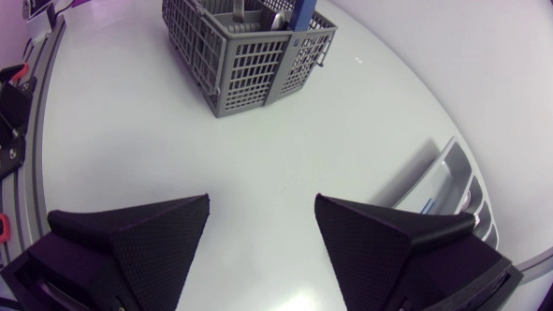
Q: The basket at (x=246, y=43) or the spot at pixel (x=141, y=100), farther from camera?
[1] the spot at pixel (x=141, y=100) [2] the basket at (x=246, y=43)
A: [1] the spot at pixel (x=141, y=100)
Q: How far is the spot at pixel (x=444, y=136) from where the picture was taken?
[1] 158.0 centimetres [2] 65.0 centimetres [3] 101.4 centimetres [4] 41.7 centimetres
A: [4] 41.7 centimetres
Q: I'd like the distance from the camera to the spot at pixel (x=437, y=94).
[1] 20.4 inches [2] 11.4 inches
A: [1] 20.4 inches
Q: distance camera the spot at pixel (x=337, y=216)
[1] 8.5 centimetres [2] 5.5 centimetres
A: [1] 8.5 centimetres
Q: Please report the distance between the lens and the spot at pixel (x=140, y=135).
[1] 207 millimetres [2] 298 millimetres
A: [1] 207 millimetres
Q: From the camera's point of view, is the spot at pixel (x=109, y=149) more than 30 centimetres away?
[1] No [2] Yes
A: [1] No
